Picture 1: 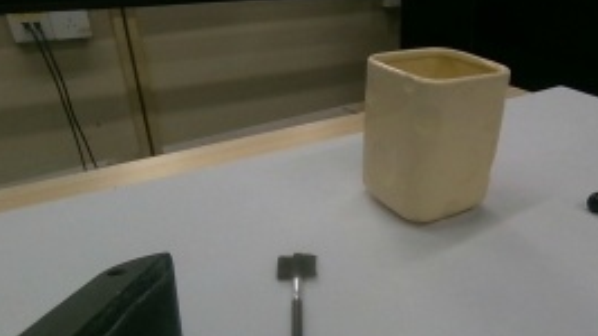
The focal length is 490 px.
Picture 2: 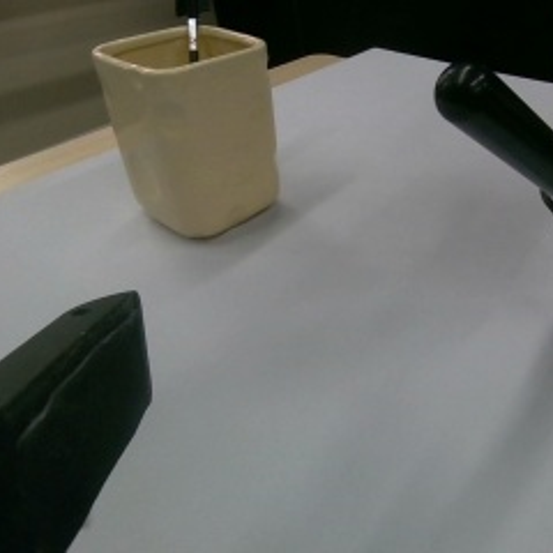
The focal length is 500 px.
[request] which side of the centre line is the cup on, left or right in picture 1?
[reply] right
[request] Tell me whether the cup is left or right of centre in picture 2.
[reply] left
